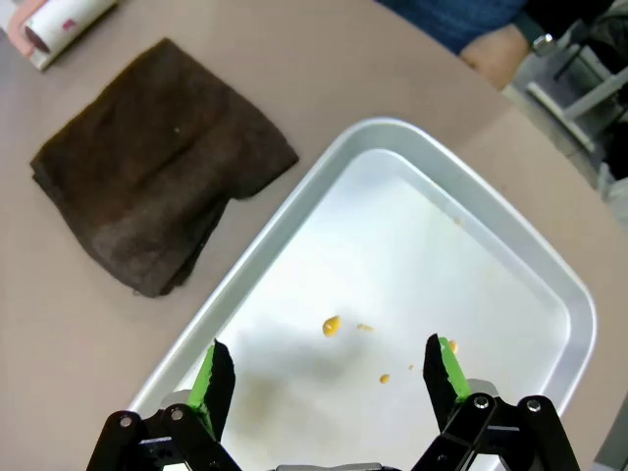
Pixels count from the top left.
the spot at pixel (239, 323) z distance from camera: 23.7cm.
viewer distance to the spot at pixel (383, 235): 26.4cm.
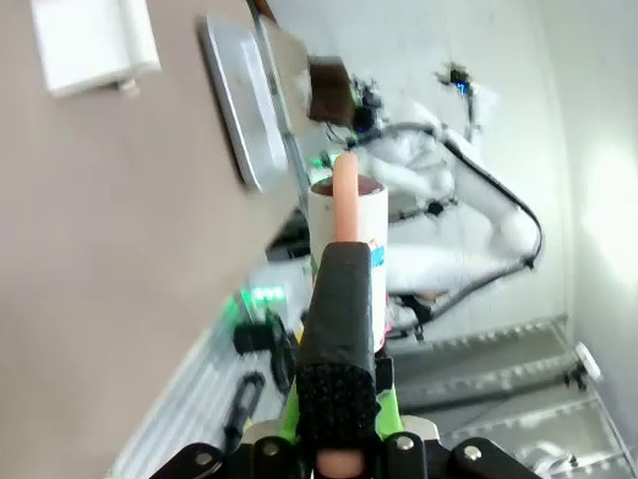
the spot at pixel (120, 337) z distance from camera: 40.2cm.
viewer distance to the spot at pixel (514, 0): 322.1cm.
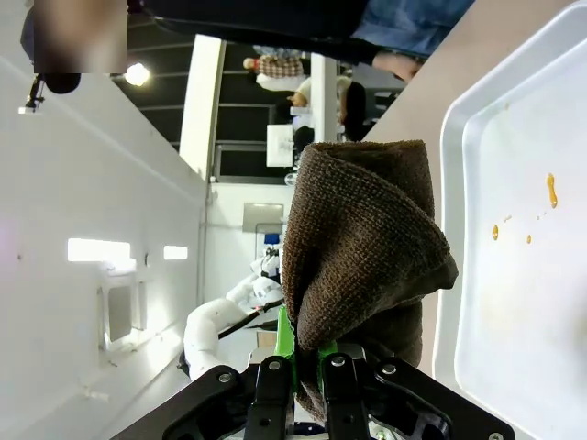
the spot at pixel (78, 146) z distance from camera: 208.9cm.
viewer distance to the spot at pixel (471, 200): 35.7cm.
